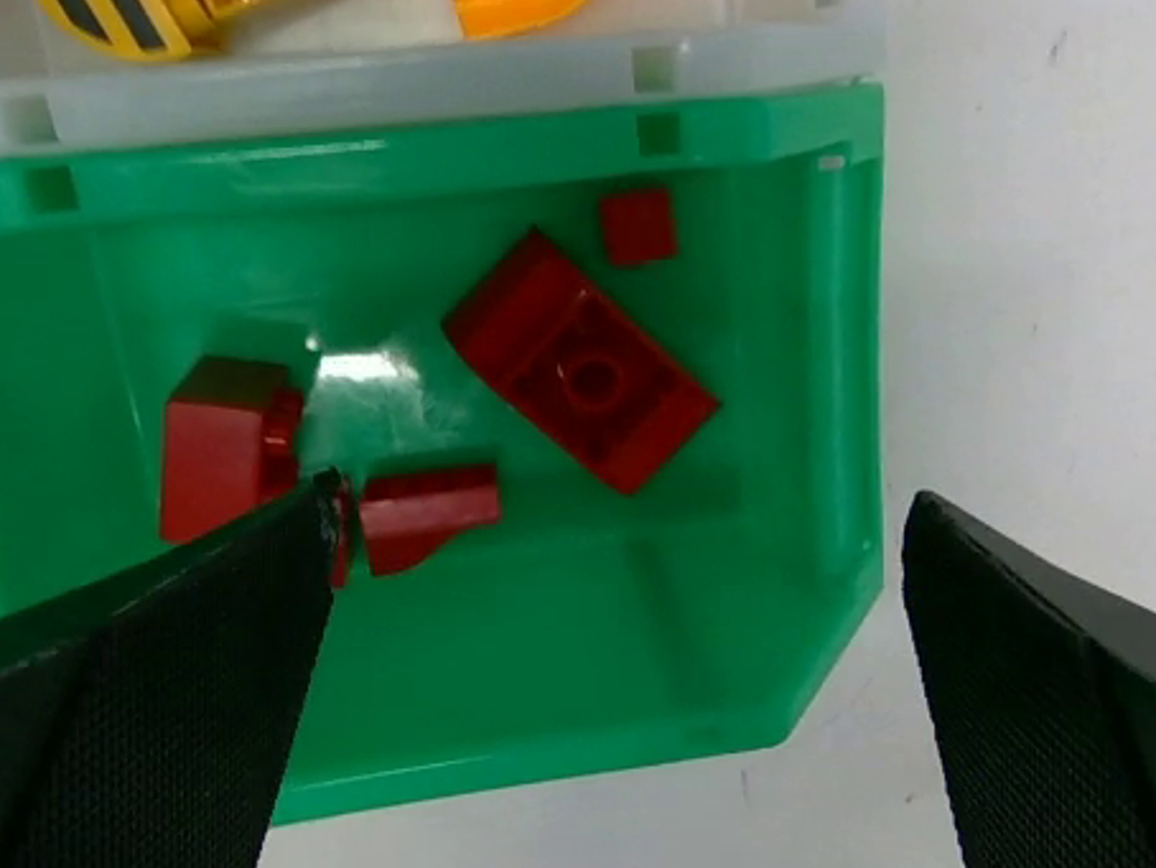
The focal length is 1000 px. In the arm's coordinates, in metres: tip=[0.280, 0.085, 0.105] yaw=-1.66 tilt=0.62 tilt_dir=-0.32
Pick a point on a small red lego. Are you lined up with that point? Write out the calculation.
Small red lego: pixel (538, 329)
Where the gripper would land if lowered vertically: (578, 374)
Gap right in the picture ≈ -0.008 m
Gap up in the picture ≈ 0.010 m
Picture right, in the arm's axes = (cos(yaw), sin(yaw)) = (cos(-1.66), sin(-1.66)) = (-0.089, -0.996)
Picture up, in the arm's axes = (-sin(yaw), cos(yaw)) = (0.996, -0.089)
Move = gap right × picture right + gap up × picture up = -0.008 × (-0.089, -0.996) + 0.010 × (0.996, -0.089) = (0.011, 0.007) m
Target = tip + move = (0.280, 0.085) + (0.011, 0.007) = (0.291, 0.092) m
Distance to move = √(0.011² + 0.007²) = 0.013 m
Lined up (within 0.02 m)? 0.013 < 0.02, so yes
